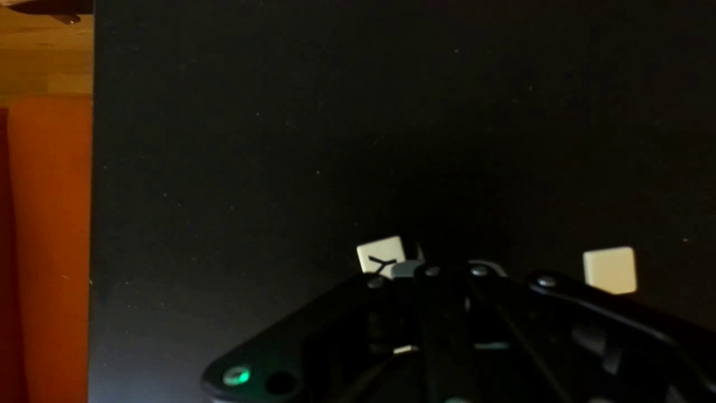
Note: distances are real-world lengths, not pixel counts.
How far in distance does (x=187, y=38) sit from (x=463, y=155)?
123 mm

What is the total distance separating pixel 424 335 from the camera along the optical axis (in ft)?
0.297

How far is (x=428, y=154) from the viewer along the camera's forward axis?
170mm

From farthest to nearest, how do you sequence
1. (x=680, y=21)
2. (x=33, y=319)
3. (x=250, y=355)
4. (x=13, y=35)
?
(x=13, y=35)
(x=33, y=319)
(x=680, y=21)
(x=250, y=355)

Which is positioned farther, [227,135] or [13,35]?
[13,35]

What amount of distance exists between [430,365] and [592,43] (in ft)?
0.493

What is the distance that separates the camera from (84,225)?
63.6cm

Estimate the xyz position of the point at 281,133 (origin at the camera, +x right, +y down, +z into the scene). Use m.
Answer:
(-0.033, -0.029, 0.171)

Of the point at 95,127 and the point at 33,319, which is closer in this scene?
the point at 95,127

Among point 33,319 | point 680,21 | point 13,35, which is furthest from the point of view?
point 13,35

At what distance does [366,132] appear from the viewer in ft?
0.558

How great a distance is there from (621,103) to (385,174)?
0.099m

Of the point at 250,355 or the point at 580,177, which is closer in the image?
the point at 250,355

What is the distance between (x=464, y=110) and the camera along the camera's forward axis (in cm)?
16.8

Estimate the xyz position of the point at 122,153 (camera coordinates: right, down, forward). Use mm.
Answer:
(-101, -21, 174)

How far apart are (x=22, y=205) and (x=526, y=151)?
75.8cm

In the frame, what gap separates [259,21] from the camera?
0.167m

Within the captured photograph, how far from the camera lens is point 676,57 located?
0.164 meters

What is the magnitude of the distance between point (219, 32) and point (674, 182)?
0.196 m

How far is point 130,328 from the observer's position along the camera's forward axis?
183 mm

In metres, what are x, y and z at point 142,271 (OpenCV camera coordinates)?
(-0.095, 0.030, 0.180)

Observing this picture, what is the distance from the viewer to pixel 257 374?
3.33 inches

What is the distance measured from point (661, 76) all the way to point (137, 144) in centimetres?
21.6
